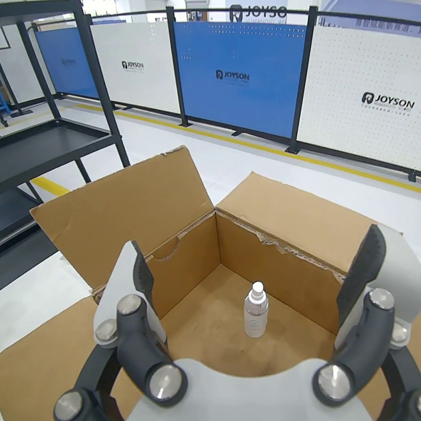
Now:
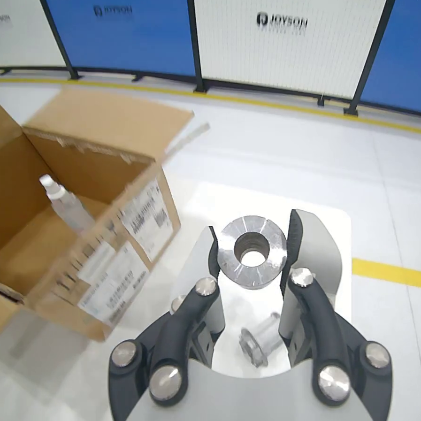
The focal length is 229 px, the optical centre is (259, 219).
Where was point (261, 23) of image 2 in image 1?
[366, 101]
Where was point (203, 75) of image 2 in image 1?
[298, 139]
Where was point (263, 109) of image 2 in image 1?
[351, 177]
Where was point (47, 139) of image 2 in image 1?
[243, 229]
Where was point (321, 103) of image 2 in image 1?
[412, 178]
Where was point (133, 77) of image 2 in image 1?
[233, 132]
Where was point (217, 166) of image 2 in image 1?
hidden
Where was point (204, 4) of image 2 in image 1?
[314, 80]
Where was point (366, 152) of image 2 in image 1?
out of view
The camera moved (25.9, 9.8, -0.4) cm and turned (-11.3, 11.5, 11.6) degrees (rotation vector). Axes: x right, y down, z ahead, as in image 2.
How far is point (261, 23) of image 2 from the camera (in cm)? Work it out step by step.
Match in image 1: (366, 101)
Lens distortion: too large to triangulate
Depth by eye ~ 175.2 cm
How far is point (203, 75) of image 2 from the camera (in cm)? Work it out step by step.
Match in image 1: (298, 139)
Lens distortion: too large to triangulate
Depth by eye ~ 214.0 cm
